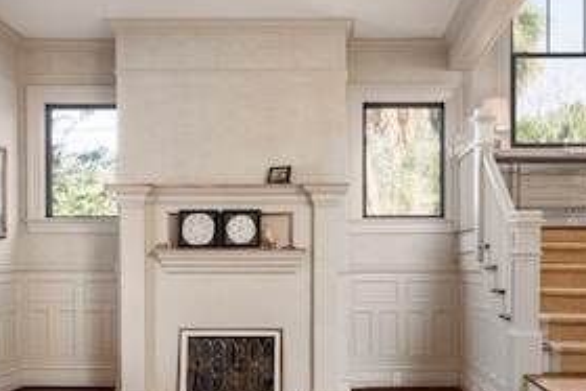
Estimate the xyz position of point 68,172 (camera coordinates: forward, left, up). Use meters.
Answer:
(7.19, 2.15, 0.20)

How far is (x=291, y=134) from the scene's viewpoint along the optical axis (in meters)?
6.54

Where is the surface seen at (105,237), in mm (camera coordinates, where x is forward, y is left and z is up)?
(7043, 1777, -413)

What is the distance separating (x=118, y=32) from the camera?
6653 millimetres

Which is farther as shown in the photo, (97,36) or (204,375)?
(97,36)

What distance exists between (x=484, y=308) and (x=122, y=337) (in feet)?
9.83

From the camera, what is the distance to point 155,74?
6616mm

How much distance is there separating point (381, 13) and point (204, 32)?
154 centimetres

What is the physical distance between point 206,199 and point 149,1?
1.66 m

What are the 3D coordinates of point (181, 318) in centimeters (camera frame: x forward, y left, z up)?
(612, 94, -104)

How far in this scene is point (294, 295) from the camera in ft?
20.1

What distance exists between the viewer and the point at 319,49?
6.59 metres

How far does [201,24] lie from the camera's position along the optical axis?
663 cm

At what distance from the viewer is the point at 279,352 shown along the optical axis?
19.9 feet

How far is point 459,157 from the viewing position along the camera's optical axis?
6.58 metres

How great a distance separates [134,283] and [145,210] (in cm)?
62

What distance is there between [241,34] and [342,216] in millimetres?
1822

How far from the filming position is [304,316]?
611 centimetres

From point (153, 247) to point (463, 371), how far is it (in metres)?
2.99
